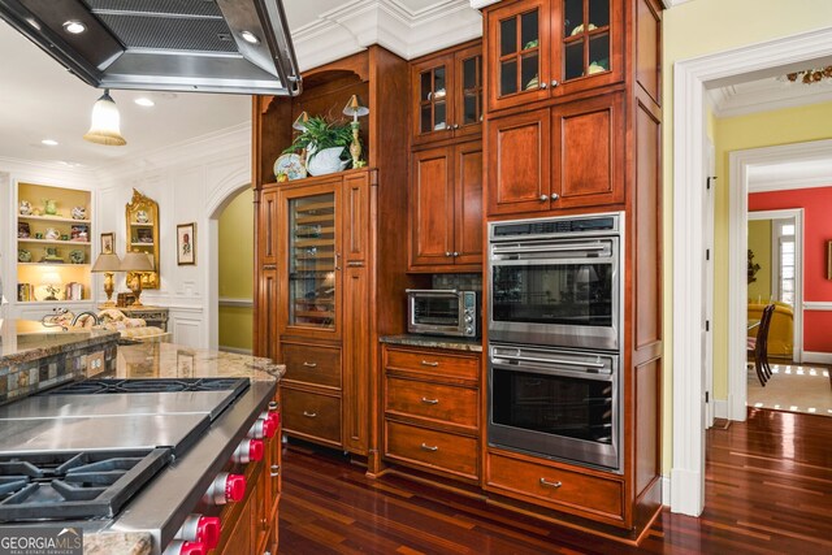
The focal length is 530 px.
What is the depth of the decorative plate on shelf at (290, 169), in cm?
382.8
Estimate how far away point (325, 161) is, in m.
3.617
